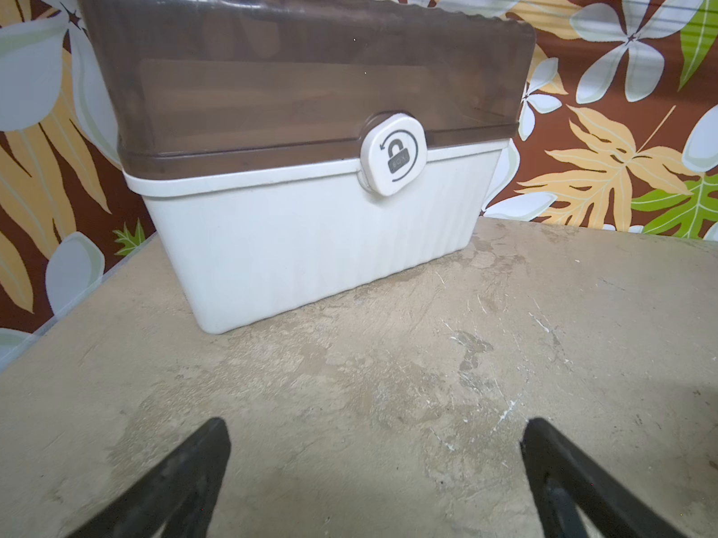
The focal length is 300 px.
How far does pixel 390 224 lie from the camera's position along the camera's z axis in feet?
0.894

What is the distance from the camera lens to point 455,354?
0.843 ft

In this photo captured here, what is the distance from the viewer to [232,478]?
18.3 centimetres

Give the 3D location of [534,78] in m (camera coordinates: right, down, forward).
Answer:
(0.236, -0.241, 0.389)

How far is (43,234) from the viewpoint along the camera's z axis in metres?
0.301

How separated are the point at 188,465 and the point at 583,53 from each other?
53.6cm

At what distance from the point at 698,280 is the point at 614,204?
15.8 centimetres

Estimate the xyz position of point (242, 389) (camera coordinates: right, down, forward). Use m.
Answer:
(-0.084, 0.082, 0.225)

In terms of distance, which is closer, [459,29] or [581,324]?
[459,29]

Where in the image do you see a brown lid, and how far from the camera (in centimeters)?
[307, 108], 18.5 centimeters

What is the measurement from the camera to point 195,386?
22.5 cm

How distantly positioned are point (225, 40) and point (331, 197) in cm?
10.2

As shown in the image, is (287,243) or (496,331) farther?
(496,331)

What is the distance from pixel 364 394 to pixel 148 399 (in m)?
0.149

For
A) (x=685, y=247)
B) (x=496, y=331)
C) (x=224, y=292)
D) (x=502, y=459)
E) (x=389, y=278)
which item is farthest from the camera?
(x=685, y=247)

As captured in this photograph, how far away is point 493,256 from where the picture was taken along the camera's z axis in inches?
14.78

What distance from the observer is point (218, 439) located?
3.67 inches

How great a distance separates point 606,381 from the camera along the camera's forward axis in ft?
0.794
